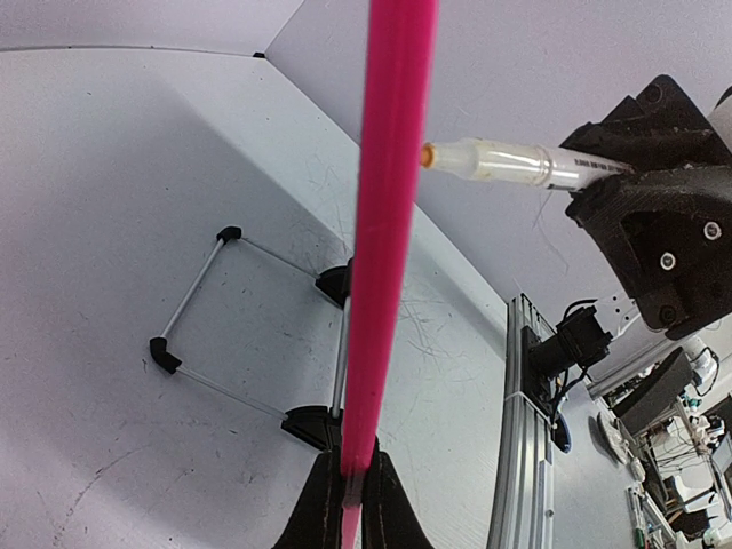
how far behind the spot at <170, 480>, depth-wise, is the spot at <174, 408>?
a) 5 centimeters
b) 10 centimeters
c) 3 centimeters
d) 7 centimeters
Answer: c) 3 centimeters
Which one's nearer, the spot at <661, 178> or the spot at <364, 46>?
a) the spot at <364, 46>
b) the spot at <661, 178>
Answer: b) the spot at <661, 178>
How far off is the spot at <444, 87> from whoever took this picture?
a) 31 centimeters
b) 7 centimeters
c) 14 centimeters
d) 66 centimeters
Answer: d) 66 centimeters
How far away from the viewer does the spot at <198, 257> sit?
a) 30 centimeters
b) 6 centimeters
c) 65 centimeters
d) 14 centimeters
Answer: a) 30 centimeters
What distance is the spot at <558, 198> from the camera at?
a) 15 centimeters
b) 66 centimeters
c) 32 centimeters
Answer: b) 66 centimeters
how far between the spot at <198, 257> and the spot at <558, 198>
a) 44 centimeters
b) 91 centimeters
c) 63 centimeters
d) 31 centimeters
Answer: c) 63 centimeters
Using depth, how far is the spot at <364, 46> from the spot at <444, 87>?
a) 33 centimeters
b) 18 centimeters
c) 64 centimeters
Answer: b) 18 centimeters
